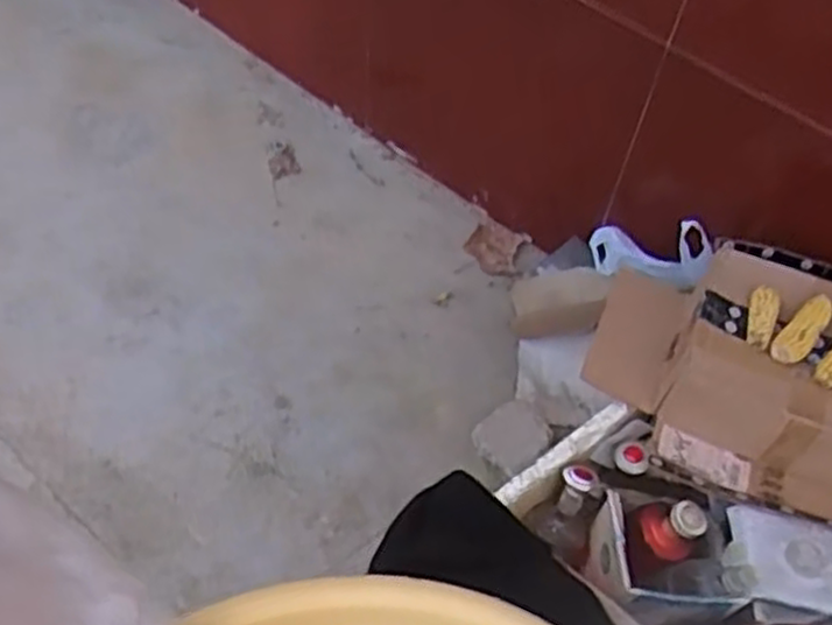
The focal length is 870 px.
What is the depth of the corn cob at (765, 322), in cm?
120.6
